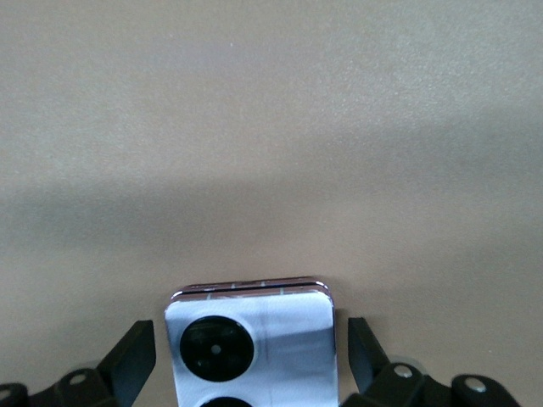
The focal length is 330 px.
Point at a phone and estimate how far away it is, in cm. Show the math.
Position in the image: (252, 343)
Endpoints: (172, 350), (334, 341)
Size in pixels = sqrt((334 - 172)^2 + (350 - 341)^2) = 162 px
Physical size: about 7.0 cm
Depth = focal length * physical size / size in pixels = 330 * 7.0 / 162 = 14.3 cm
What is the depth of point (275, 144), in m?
0.142
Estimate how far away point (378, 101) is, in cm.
13.8
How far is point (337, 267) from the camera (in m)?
0.151
